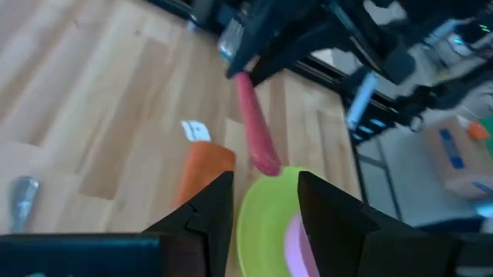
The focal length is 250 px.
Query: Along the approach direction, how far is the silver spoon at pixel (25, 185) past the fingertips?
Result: About 13.3 cm
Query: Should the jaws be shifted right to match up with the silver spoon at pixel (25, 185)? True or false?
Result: False
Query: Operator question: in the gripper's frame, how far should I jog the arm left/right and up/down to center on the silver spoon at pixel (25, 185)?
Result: Left: 24.8 cm; down: 7.8 cm
